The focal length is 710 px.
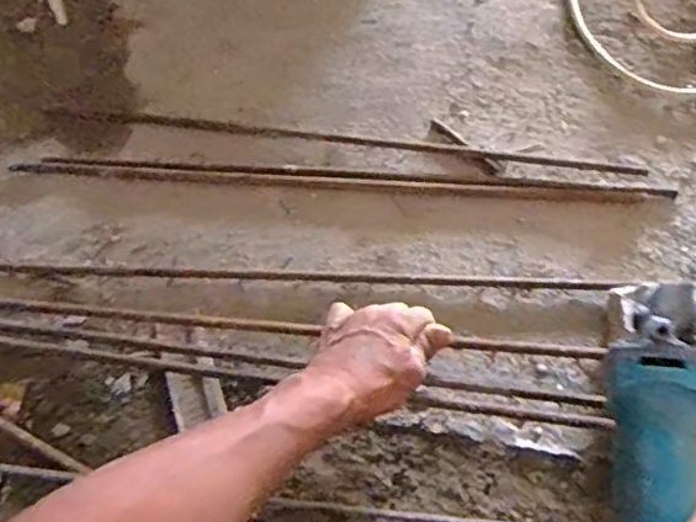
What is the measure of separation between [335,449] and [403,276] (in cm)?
17.0

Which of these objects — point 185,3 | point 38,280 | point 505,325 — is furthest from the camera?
point 185,3

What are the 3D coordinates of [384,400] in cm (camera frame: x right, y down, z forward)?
(3.0, 10.5, 54.3)

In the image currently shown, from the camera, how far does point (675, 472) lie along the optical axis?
1.433ft

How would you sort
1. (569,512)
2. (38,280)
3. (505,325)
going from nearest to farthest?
1. (569,512)
2. (505,325)
3. (38,280)

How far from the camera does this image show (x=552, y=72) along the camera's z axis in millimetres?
760

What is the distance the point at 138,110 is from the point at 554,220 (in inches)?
18.51

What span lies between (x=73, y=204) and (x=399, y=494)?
1.441ft

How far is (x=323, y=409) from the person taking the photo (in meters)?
0.502

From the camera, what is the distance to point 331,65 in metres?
0.791

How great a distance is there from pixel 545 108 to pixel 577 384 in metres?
0.300

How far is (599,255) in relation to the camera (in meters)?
0.669

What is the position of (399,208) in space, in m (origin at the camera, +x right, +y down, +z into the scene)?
(0.054, -0.053, 0.710)

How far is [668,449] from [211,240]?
0.462 m

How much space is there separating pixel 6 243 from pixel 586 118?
609mm

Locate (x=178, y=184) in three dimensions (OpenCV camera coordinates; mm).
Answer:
(-173, -81, 759)

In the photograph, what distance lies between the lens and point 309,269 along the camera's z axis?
70.0cm

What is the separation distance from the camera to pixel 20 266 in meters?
0.744

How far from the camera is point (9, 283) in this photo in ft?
2.420

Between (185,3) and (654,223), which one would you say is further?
(185,3)

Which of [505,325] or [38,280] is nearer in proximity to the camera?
[505,325]

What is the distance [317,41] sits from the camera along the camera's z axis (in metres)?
0.813

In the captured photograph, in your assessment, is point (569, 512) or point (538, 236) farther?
point (538, 236)
